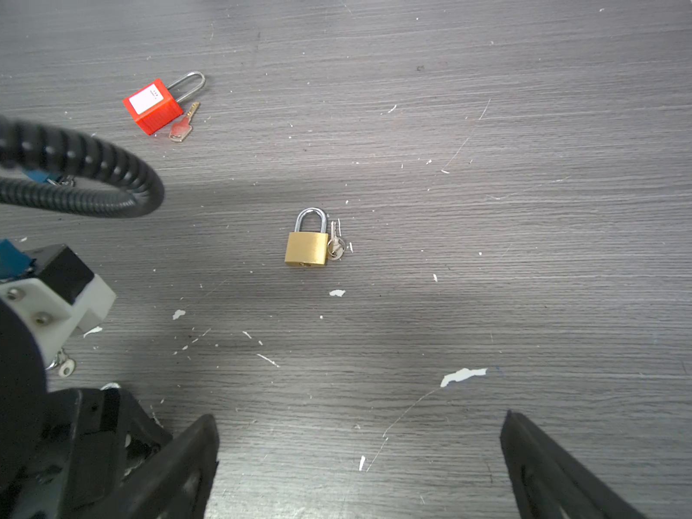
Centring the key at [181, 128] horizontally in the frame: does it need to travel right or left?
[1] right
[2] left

[1]

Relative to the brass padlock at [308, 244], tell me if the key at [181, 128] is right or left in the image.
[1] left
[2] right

[1]

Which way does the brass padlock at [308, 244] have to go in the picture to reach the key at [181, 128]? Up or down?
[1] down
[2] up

[2]

